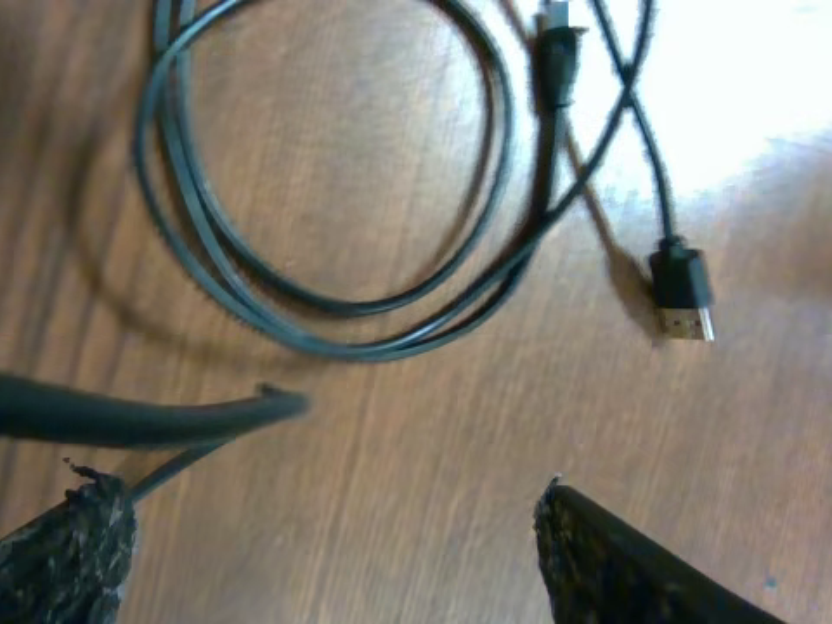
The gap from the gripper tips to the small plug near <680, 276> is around 129 mm.
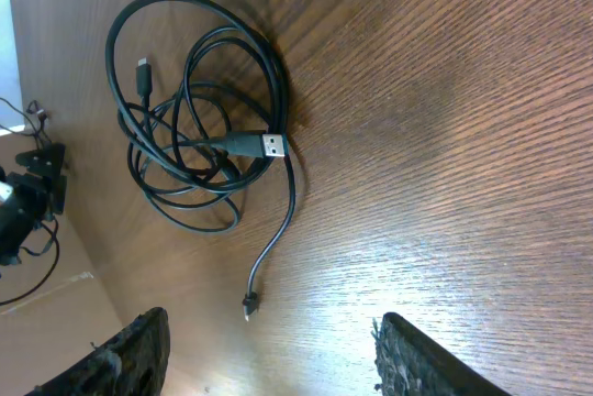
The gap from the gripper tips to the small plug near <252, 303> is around 213 mm.
